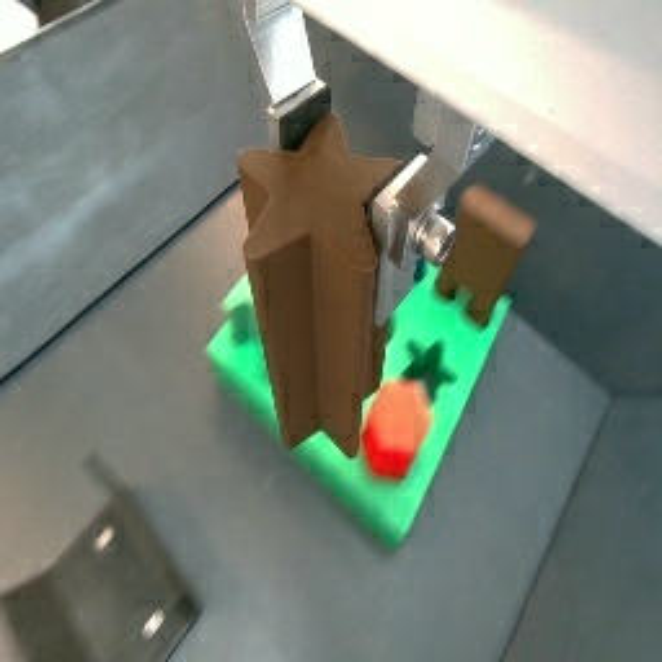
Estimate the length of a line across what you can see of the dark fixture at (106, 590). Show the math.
Physical span: about 12.7 cm
Edge pixels: (58, 559), (182, 638)
Span in pixels = sqrt((182 - 58)^2 + (638 - 559)^2) = 147 px
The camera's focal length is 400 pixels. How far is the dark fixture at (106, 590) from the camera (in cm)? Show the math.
Depth = focal length * physical span / span in pixels = 400 * 12.7 / 147 = 34.6 cm
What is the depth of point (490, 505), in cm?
39.8
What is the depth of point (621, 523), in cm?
35.5
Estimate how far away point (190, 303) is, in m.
0.482
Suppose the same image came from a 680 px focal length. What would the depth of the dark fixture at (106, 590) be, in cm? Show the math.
Depth = focal length * physical span / span in pixels = 680 * 12.7 / 147 = 58.7 cm
